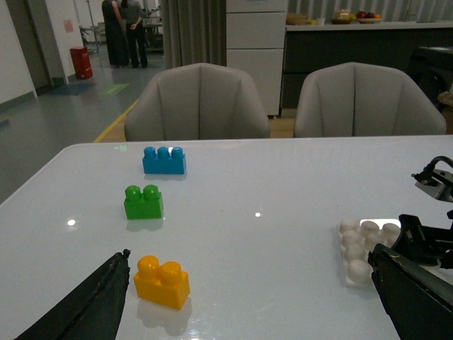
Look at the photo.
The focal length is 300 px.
Find the gripper displacement, left-right and up-down in the camera view, that aligns it with the yellow block at 163,281. No need to be exact. Answer: 72 millimetres left, 217 millimetres down.
With 100 millimetres more along my pointing direction, would I still be short of the yellow block at 163,281? Answer yes or no. Answer: Yes.
